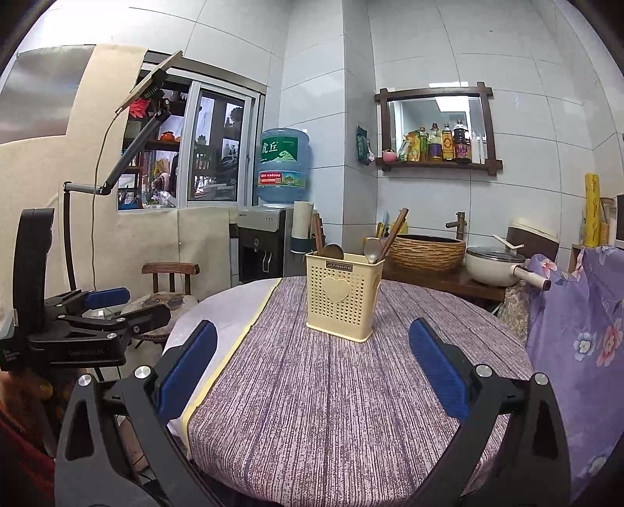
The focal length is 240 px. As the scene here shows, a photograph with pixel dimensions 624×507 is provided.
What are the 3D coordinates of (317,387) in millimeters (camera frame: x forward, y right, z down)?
(299, 7, 190)

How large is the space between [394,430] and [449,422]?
7.4 centimetres

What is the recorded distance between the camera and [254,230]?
1.16m

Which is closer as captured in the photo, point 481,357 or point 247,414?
point 247,414

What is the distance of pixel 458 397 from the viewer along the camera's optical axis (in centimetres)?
6.1

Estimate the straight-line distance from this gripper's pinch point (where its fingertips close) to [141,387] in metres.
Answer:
0.09

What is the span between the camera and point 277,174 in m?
1.11

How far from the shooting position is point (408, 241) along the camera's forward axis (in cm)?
95.8

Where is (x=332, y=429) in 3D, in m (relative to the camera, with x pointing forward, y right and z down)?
(0.221, 0.023, 0.204)

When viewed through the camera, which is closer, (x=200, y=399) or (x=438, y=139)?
(x=200, y=399)

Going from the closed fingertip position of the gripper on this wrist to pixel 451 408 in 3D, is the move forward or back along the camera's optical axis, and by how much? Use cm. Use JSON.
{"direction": "back", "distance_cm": 6.6}

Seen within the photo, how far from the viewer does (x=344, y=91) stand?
1061 mm

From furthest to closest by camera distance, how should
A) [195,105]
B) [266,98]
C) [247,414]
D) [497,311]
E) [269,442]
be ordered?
[266,98] > [195,105] > [497,311] > [247,414] > [269,442]

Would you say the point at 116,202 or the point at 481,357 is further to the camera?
the point at 116,202

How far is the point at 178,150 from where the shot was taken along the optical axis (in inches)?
42.08

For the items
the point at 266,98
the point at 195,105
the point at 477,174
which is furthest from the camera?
the point at 266,98

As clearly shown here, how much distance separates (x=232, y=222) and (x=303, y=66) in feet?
3.59

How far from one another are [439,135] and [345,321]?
1.21 meters

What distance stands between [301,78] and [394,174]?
33.61 inches

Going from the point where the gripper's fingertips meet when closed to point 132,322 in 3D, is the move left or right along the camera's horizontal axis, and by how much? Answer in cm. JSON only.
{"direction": "left", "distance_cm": 13.0}

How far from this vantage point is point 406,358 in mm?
366

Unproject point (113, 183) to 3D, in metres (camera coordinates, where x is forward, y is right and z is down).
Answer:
(0.368, -0.425, -0.147)

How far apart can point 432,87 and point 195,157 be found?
1.46 meters

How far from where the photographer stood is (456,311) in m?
0.56

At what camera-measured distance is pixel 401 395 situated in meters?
0.28

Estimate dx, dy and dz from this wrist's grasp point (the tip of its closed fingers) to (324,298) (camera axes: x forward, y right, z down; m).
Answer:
(0.331, 0.023, 0.054)

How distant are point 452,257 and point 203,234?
1.17 meters
